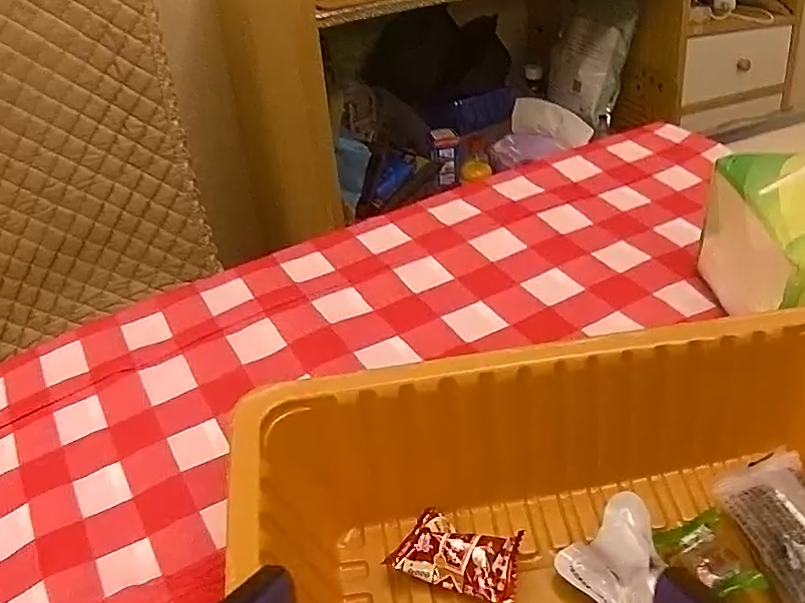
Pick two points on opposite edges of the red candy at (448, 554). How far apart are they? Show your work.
Physical size ≈ 4.8 cm
Edges: (400, 543), (517, 570)
Size in the image = √((517 - 400)² + (570 - 543)²) = 120 px
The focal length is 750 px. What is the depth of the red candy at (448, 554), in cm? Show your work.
Distance from the camera = focal length × physical size / size in the image = 750 × 4.8 / 120 = 30.0 cm
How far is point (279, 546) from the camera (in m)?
0.25
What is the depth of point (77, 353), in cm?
40.5
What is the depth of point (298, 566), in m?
0.26
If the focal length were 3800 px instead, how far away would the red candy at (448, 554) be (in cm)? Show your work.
Distance from the camera = focal length × physical size / size in the image = 3800 × 4.8 / 120 = 152.0 cm
